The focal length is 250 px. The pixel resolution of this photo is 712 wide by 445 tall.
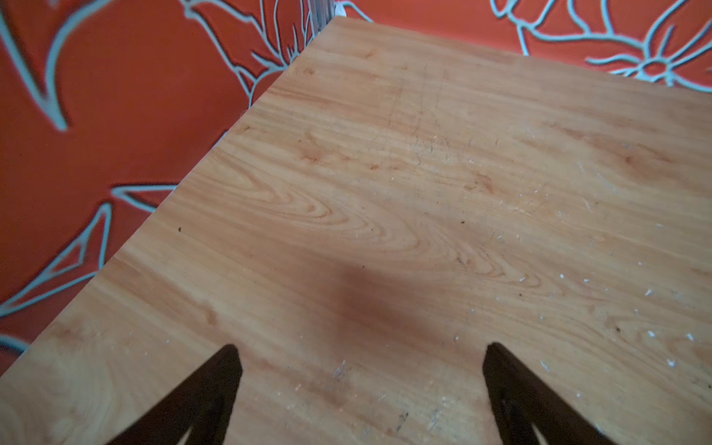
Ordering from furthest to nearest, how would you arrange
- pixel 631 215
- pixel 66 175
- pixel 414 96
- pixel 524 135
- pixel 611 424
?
pixel 414 96 → pixel 524 135 → pixel 631 215 → pixel 66 175 → pixel 611 424

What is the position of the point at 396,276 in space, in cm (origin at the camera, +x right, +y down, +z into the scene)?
(3.4, 4.2, 21.0)

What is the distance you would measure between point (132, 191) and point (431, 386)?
1.012 feet

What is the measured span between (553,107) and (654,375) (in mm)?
273

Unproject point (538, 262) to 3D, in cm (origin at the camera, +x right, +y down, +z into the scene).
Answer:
(15.4, 3.1, 21.2)

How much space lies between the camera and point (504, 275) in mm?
207

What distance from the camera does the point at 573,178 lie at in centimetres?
25.4

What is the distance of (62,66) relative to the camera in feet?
0.587

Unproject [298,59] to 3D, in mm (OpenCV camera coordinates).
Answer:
(-86, -231, 372)

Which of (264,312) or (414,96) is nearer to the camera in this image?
(264,312)

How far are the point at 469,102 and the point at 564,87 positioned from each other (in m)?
0.136

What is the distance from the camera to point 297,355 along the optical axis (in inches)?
7.24

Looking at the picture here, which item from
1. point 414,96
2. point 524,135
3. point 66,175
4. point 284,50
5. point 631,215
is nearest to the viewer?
point 66,175

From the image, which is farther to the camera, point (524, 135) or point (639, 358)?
point (524, 135)

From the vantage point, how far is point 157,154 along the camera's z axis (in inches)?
9.95

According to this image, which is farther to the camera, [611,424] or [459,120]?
[459,120]

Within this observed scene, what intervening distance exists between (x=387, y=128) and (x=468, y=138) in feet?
0.303

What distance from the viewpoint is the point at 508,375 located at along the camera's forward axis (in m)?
0.081

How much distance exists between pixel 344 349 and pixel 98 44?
0.941 feet

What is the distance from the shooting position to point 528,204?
24.0 cm

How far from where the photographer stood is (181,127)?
0.266 metres

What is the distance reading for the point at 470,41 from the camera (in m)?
0.393

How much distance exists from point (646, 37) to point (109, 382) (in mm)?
653
